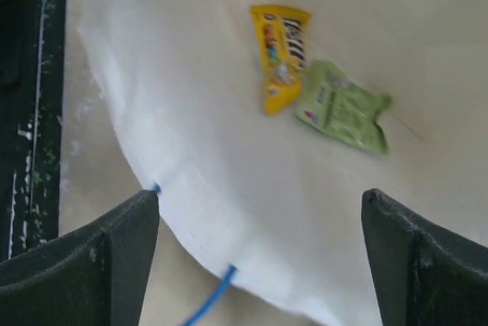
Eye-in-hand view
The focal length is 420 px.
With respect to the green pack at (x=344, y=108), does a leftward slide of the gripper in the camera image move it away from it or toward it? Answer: Away from it.
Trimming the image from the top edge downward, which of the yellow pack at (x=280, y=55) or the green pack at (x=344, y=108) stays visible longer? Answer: The green pack.
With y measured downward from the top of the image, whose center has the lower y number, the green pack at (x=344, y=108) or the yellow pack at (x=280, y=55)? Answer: The yellow pack.
